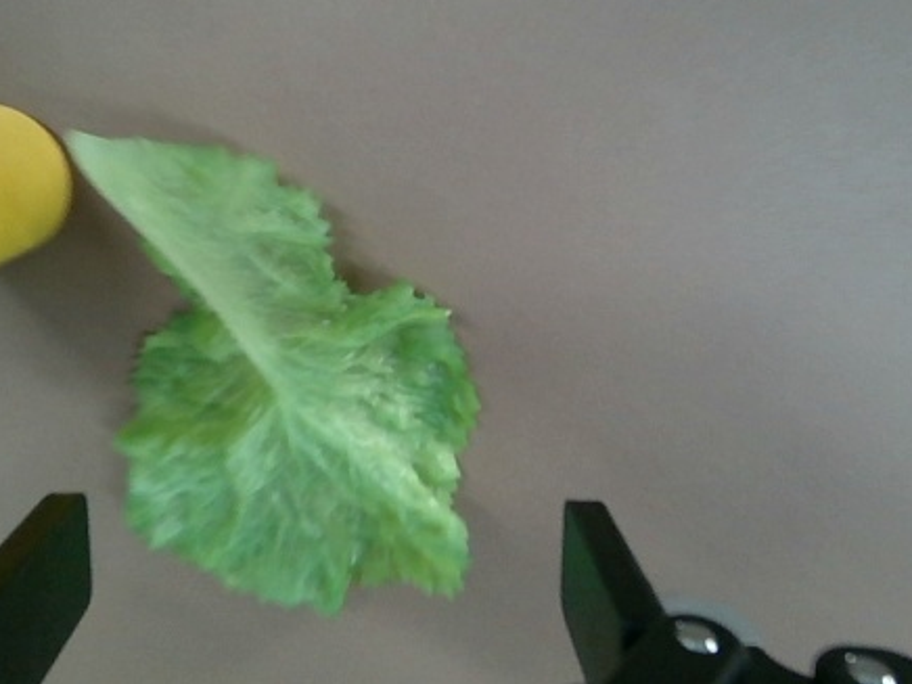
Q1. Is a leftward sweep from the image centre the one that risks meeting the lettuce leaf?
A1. yes

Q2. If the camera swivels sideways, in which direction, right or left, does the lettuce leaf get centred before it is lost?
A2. left

